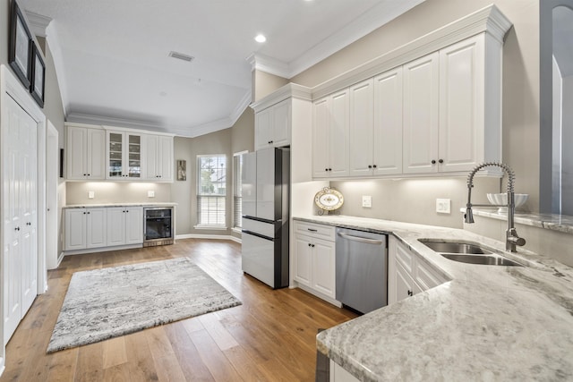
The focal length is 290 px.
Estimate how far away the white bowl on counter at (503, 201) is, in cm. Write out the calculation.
Endpoints: (486, 197), (528, 197)
Actual size ≈ 28.1 cm
Size in pixels = 528 - 486 = 42 px
Distance = focal length * actual size / size in pixels = 290 * 28.1 / 42 = 194.0 cm
